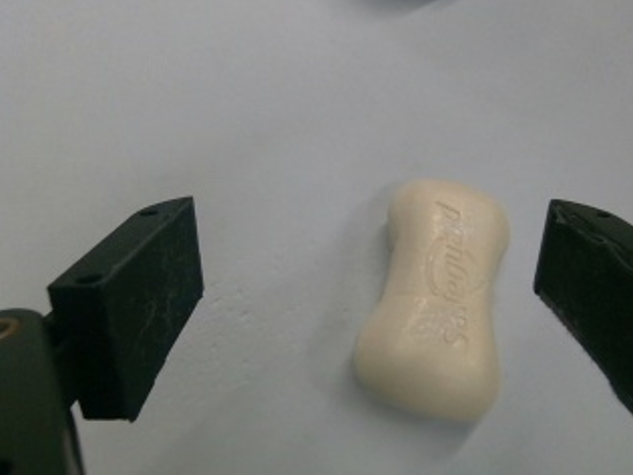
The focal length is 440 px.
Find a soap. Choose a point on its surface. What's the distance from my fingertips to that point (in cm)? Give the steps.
Where the fingertips would meet: pixel (361, 214), depth ≈ 10.8 cm
Soap: pixel (439, 294), depth ≈ 15.0 cm
Forward = object depth - fingertip depth = 15.0 - 10.8 = 4.2 cm
Right of the fingertips ≈ 2.9 cm
Down from the fingertips ≈ 2.6 cm
Distance = √(forward² + right² + down²) = √(4.2² + 2.9² + 2.6²) = 5.7 cm
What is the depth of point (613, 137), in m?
0.246
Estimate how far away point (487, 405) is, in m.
0.142
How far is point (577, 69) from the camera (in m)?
0.272
